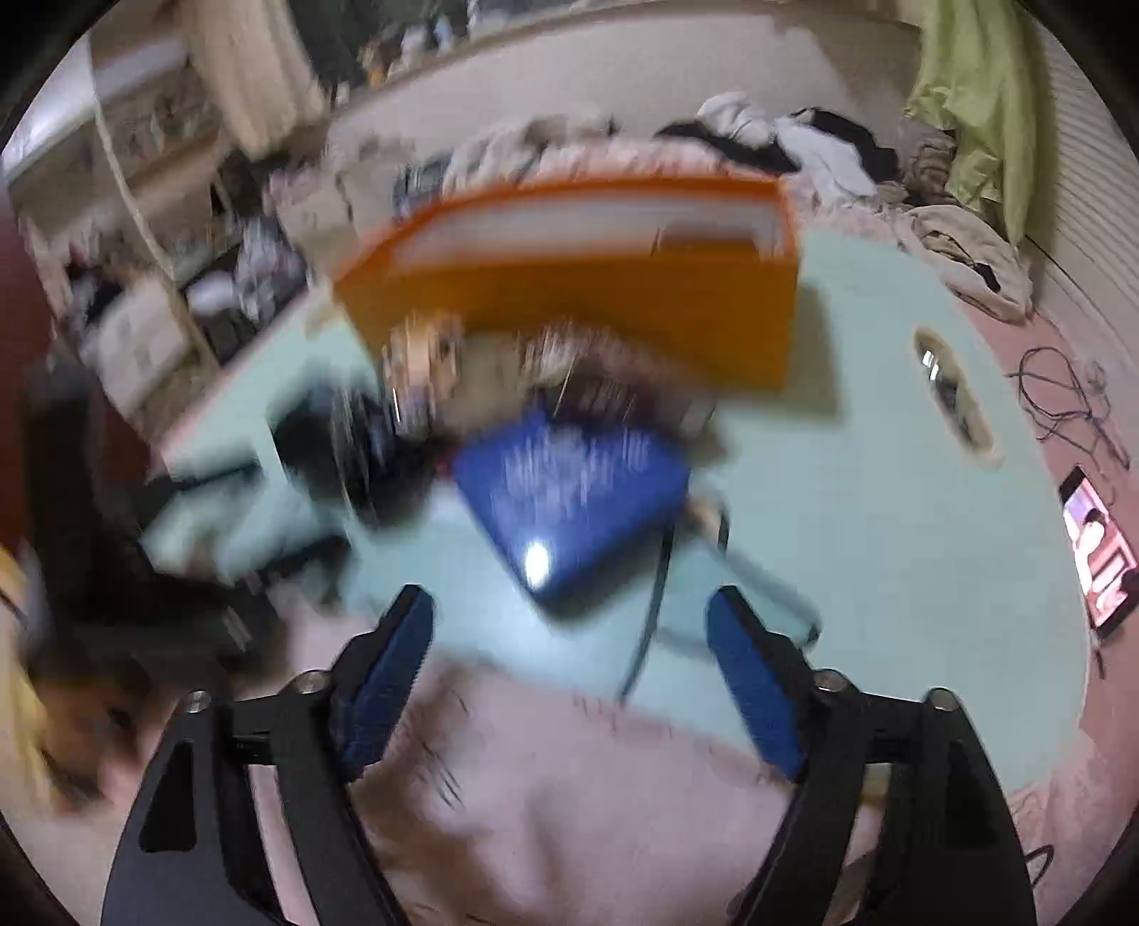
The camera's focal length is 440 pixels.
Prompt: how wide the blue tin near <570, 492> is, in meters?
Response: About 0.067 meters.

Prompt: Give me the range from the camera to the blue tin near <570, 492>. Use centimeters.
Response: About 14.4 centimeters.

